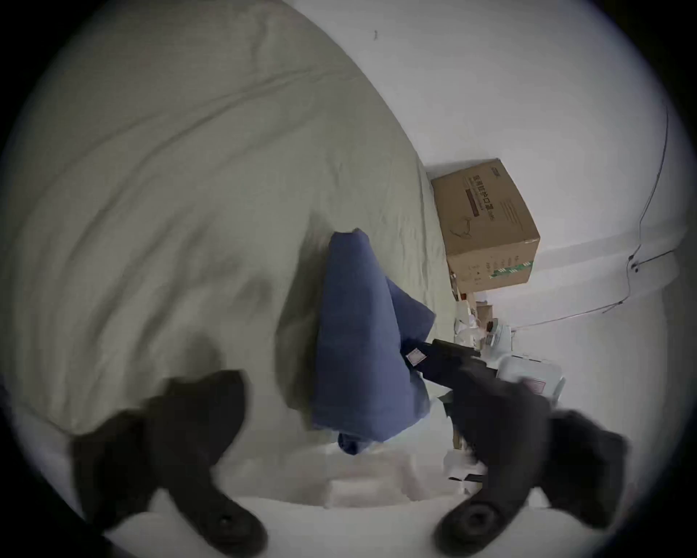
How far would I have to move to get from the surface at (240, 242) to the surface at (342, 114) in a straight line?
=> 0.316 m
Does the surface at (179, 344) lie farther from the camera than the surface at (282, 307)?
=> No
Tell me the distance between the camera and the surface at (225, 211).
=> 0.114 m
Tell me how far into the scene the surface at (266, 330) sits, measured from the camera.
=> 0.128 m
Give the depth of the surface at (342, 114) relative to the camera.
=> 0.286 m
